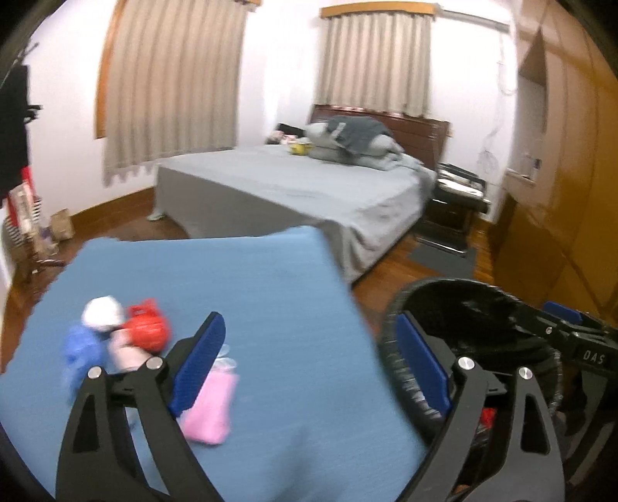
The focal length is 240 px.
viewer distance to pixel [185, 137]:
204 cm.
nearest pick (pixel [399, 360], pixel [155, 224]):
Pixel [399, 360].
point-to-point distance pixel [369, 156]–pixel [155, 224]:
179 cm.
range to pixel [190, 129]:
205 cm.
